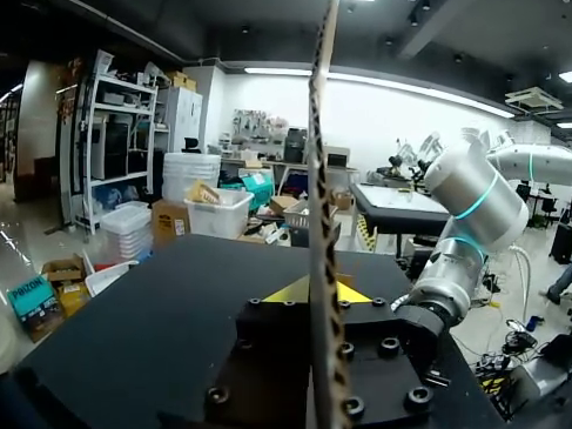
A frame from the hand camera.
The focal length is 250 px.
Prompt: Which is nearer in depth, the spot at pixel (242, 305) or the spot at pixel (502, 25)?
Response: The spot at pixel (242, 305)

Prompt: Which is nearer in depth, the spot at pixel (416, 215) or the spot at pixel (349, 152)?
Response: The spot at pixel (416, 215)

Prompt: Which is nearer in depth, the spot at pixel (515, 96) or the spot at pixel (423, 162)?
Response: The spot at pixel (423, 162)

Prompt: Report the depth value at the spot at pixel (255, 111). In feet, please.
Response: Approx. 15.6 feet

